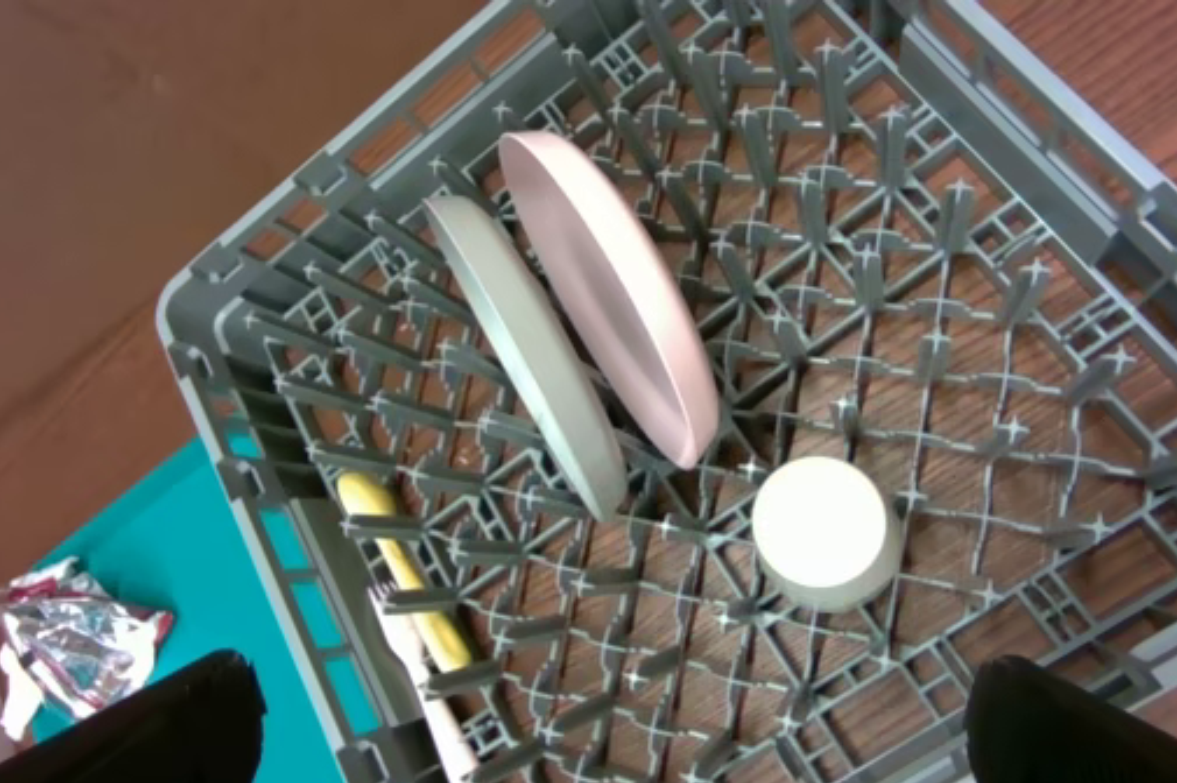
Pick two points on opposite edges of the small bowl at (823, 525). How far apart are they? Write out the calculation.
Physical size ≈ 5.9 cm
Edges: (776, 582), (873, 485)
Size in pixels = √((873 − 776)² + (582 − 485)²) = 137 px
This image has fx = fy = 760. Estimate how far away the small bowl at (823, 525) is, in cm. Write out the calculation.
Depth = focal length × physical size ÷ size in pixels = 760 × 5.9 ÷ 137 = 32.7 cm
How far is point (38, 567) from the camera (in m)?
0.62
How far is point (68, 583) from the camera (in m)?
0.58
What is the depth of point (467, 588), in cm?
48.4
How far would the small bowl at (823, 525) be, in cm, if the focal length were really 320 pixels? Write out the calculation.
Depth = focal length × physical size ÷ size in pixels = 320 × 5.9 ÷ 137 = 13.8 cm
